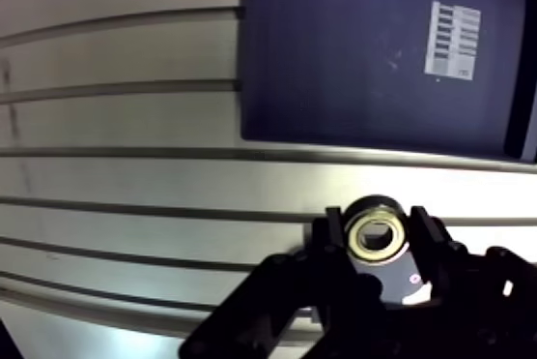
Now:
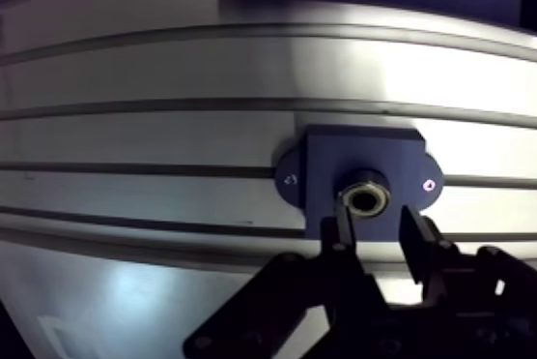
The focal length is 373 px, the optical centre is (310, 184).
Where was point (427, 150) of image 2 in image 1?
hidden
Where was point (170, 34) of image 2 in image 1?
[188, 151]
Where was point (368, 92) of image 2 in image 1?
hidden
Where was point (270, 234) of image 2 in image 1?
hidden
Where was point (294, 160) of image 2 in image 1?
hidden
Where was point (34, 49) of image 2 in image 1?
[51, 147]
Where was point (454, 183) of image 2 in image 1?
hidden
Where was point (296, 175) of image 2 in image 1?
hidden
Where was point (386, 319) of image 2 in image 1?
on the gripper
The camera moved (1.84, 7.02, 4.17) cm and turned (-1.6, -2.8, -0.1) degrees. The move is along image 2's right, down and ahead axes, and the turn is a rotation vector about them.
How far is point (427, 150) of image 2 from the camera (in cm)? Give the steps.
Same point in image 1: hidden, so can't triangulate
Estimated depth ≈ 25.1 cm
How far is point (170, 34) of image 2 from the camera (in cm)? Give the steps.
Same point in image 1: (188, 151)
Lens distortion: too large to triangulate
Estimated depth ≈ 22.5 cm
